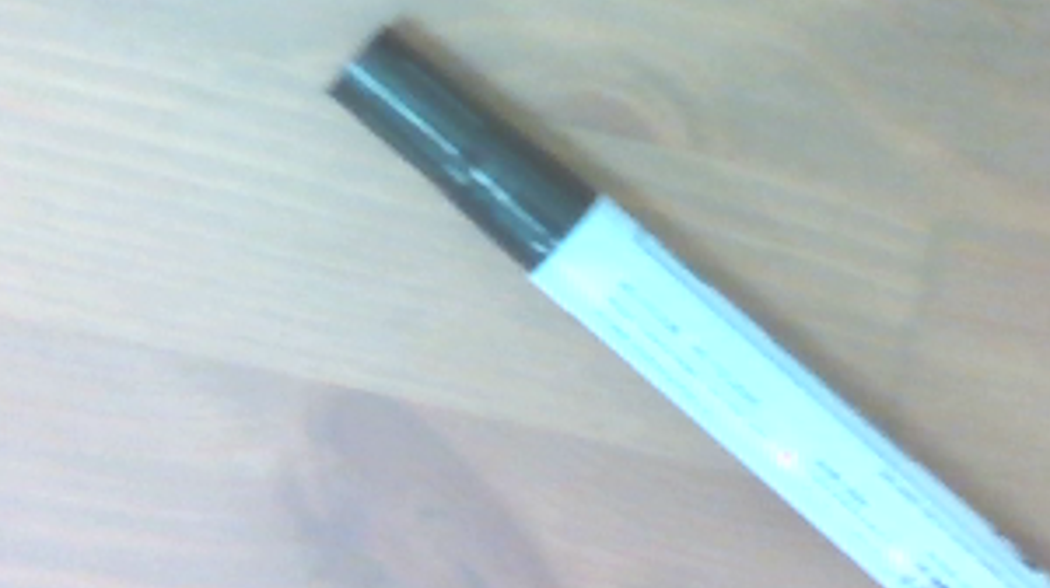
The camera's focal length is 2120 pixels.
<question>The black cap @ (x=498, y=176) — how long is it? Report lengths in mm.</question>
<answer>It comes to about 37mm.</answer>
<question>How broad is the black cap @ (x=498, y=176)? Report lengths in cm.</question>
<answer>Best guess: 1.2cm.</answer>
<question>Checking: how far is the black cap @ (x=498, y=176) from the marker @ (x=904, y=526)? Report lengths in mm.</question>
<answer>They're about 73mm apart.</answer>
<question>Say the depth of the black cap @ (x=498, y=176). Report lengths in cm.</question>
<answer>Estimated at 28.8cm.</answer>
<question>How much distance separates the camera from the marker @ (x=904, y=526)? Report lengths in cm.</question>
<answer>Close to 29.0cm.</answer>
